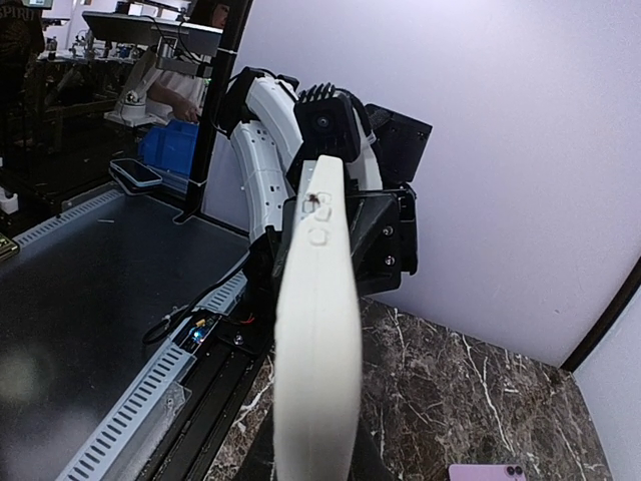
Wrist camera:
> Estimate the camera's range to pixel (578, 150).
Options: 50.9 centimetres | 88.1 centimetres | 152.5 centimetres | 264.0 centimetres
50.9 centimetres
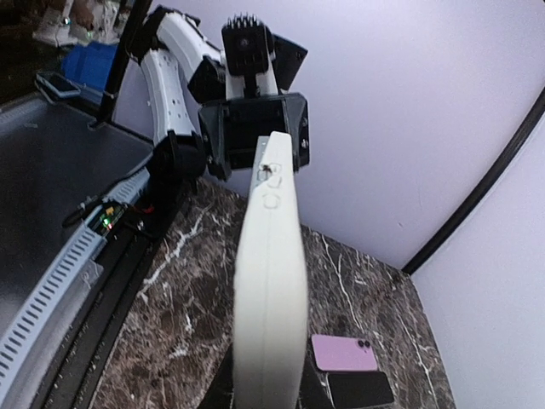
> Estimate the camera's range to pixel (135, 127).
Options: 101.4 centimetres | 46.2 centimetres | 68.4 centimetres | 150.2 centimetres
68.4 centimetres
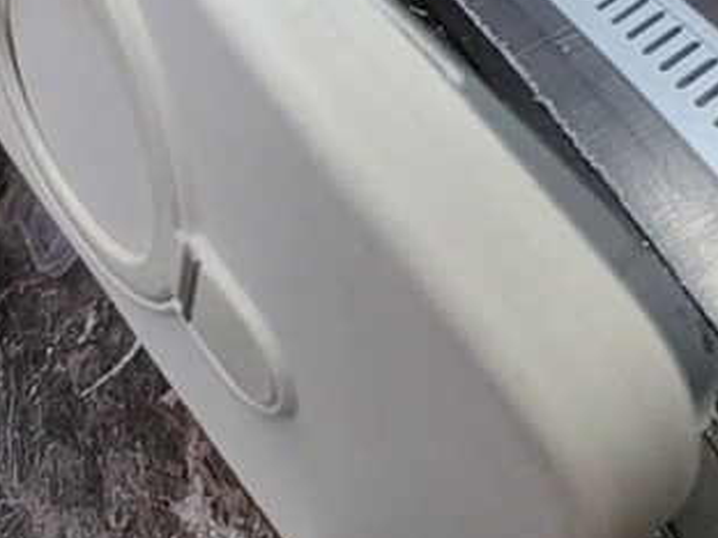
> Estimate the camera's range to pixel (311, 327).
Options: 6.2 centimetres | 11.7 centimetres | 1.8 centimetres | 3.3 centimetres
6.2 centimetres
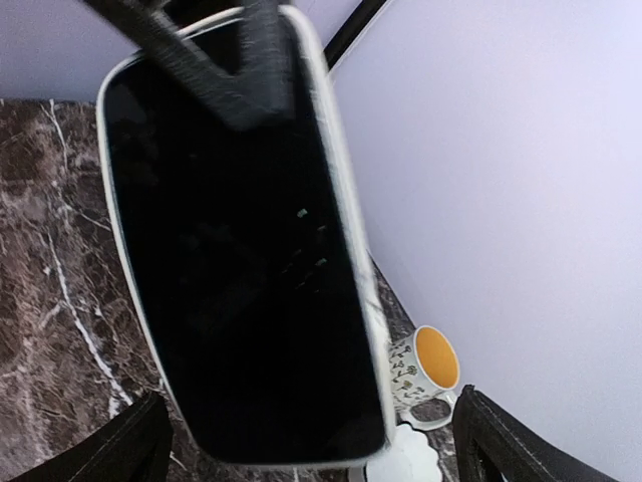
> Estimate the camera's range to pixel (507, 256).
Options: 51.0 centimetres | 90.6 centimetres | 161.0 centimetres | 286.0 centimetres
51.0 centimetres
